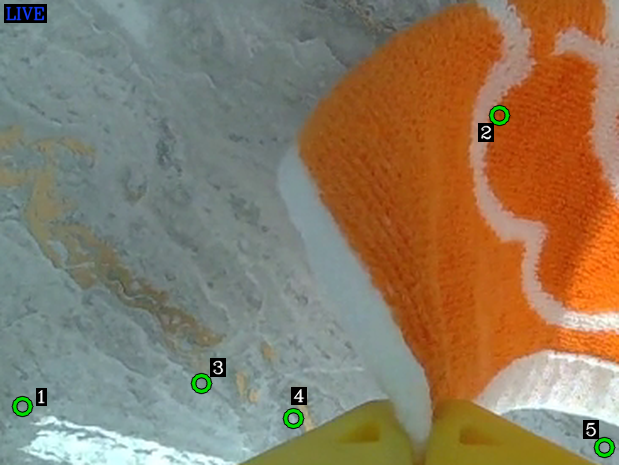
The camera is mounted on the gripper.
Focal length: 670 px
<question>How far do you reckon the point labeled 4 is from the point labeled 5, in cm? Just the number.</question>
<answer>8.5</answer>
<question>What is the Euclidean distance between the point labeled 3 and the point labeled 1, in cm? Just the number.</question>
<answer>3.6</answer>
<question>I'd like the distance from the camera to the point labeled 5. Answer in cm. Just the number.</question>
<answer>17.2</answer>
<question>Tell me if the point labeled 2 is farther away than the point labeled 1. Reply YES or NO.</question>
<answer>NO</answer>
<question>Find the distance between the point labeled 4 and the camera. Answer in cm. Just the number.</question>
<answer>16.0</answer>
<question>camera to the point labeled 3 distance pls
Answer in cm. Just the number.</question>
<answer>15.6</answer>
